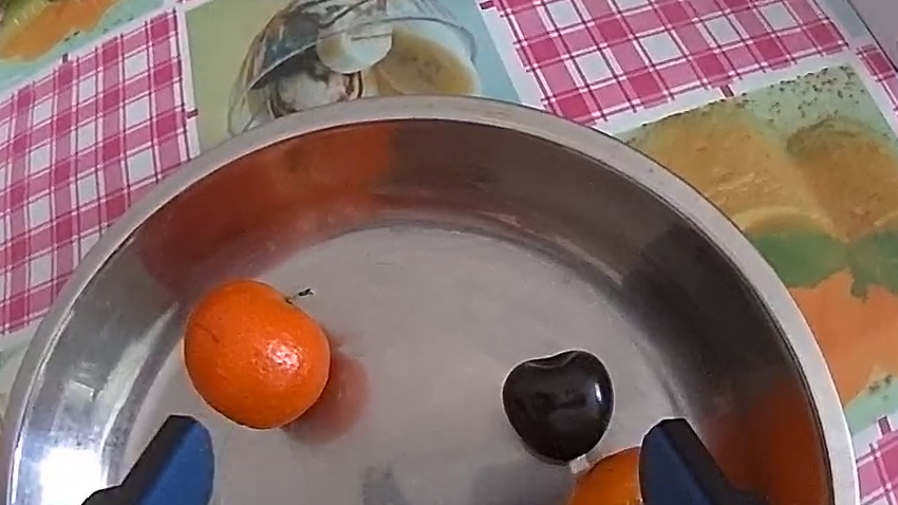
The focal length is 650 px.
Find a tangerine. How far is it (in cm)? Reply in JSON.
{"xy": [259, 357], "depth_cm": 16.0}
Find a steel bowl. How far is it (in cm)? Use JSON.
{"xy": [452, 238], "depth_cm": 19.2}
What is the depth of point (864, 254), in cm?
16.9
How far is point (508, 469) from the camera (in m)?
0.169
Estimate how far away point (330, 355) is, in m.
0.189
